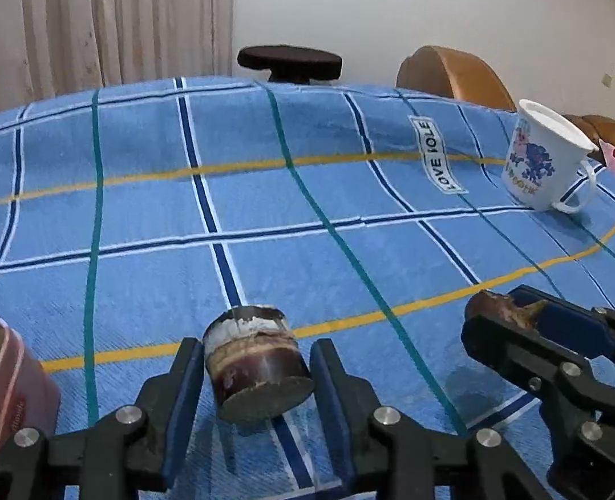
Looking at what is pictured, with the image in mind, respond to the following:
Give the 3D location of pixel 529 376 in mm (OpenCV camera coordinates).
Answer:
(74, 40, 93)

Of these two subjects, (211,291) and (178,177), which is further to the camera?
(178,177)

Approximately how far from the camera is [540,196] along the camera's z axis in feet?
1.06

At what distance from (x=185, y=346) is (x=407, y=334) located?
0.391ft

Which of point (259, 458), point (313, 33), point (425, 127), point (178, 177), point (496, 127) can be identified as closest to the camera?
point (259, 458)

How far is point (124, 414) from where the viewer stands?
0.07 meters

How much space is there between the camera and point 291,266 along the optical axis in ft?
0.68

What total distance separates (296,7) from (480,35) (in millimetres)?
1313

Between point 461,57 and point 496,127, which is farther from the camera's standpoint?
point 461,57

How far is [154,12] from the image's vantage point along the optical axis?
128.2 centimetres

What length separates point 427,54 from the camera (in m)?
1.35

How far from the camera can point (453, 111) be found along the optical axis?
36.2 centimetres

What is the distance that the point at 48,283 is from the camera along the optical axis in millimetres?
164

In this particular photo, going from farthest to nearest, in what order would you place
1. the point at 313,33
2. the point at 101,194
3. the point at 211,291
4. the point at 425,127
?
the point at 313,33
the point at 425,127
the point at 101,194
the point at 211,291

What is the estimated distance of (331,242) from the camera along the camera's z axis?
0.23 metres

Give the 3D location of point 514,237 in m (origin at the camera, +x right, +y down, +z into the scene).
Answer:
(0.185, -0.012, 0.272)

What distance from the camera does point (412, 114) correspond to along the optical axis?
0.34m

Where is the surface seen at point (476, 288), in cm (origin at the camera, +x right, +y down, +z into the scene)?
(11.3, 2.4, 21.3)

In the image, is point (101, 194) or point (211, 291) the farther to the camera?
point (101, 194)

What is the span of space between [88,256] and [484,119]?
443 millimetres

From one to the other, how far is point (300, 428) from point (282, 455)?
0.01 meters

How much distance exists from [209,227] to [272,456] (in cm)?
15.0

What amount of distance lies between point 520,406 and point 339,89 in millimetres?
303
